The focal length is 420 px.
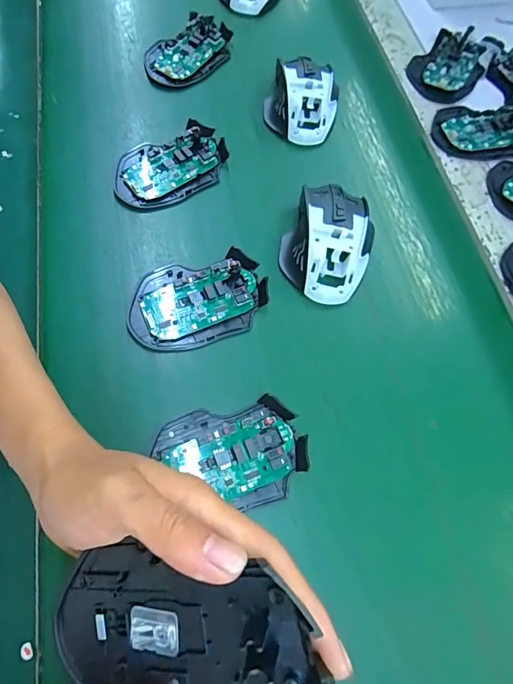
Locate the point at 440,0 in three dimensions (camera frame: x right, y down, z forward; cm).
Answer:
(24.2, -46.6, 56.6)

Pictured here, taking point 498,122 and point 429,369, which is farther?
point 498,122

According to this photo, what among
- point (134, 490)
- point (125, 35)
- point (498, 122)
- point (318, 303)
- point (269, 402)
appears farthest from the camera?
point (498, 122)

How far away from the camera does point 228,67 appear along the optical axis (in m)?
0.44

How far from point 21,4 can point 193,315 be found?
45.7 cm

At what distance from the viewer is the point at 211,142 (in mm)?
391

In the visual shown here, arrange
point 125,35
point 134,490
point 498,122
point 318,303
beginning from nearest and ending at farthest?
1. point 134,490
2. point 318,303
3. point 125,35
4. point 498,122

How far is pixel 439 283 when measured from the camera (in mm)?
407

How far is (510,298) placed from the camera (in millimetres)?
419

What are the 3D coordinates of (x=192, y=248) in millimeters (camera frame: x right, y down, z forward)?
(-61, -86, 362)

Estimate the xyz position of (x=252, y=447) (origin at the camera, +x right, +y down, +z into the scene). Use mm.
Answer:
(-8, 72, 313)

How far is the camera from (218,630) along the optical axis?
188 mm

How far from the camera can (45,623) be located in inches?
10.64

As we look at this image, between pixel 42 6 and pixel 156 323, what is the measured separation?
1.460ft

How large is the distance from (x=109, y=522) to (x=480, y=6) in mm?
738

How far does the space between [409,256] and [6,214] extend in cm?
37.1

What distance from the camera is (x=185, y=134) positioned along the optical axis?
38.4 cm

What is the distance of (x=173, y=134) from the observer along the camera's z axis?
0.39 m

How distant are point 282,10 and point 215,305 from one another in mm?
408

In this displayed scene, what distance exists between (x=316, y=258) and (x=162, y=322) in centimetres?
14.0

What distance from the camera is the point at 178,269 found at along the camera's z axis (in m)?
0.35

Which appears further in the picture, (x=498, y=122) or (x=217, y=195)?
(x=498, y=122)
